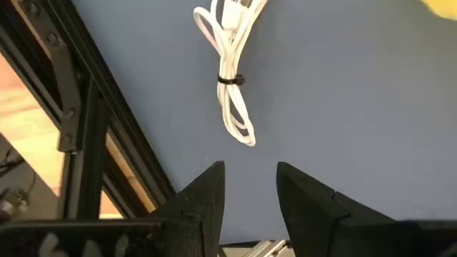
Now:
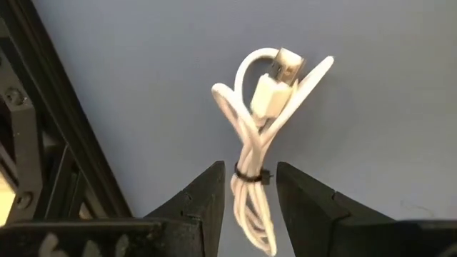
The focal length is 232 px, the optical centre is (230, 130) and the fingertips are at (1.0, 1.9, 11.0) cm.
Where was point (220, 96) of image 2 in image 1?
[199, 16]
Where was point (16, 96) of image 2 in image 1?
[53, 39]
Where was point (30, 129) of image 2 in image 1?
[66, 63]
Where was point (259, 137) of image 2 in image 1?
[231, 46]
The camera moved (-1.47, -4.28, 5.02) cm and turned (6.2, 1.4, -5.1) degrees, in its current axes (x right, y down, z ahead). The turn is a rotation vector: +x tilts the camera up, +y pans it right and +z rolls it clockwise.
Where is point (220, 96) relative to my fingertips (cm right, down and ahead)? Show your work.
In image 1: (199, 16)
Lens distortion: small
Corrected for the turn = (199, 16) rotated by (-6.2, -1.4, 5.1) degrees = (204, 43)
Disparity in y = 43 - 96 = -53 px
Pixels from centre = 43 - 130 = -87 px
Depth = (focal length * move down - pixels from centre * move ahead) / disparity = (232 * (-4.28) - (-87) * 5.02) / (-53) = (-992.96 - (-436.74)) / (-53) = -556.22 / (-53) = 10.5 cm
Right of the camera = (x - centre x) * depth / focal length = (220 - 230) * 10.5 / 232 = -0.5 cm
Down from the camera = (y - centre y) * depth / focal length = (96 - 130) * 10.5 / 232 = -1.5 cm
Offset = (right, down, depth) - fingertips = (-0.5, -1.5, 10.5) - (1.0, 1.9, 11.0) = (-1.5, -3.4, -0.5) cm
Is that point where the fingertips would close? no
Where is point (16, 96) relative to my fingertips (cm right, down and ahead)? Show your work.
In image 1: (53, 39)
Lens distortion: small
Corrected for the turn = (53, 39) rotated by (-6.2, -1.4, 5.1) degrees = (59, 50)
Disparity in y = 50 - 96 = -46 px
Pixels from centre = 50 - 130 = -80 px
Depth = (focal length * move down - pixels from centre * move ahead) / disparity = (232 * (-4.28) - (-80) * 5.02) / (-46) = (-992.96 - (-401.6)) / (-46) = -591.36 / (-46) = 12.9 cm
Right of the camera ~ -12.1 cm
Down from the camera ~ -1.9 cm
Offset = (right, down, depth) - fingertips = (-12.1, -1.9, 12.9) - (1.0, 1.9, 11.0) = (-13.1, -3.8, 1.9) cm
Is that point where the fingertips would close? no
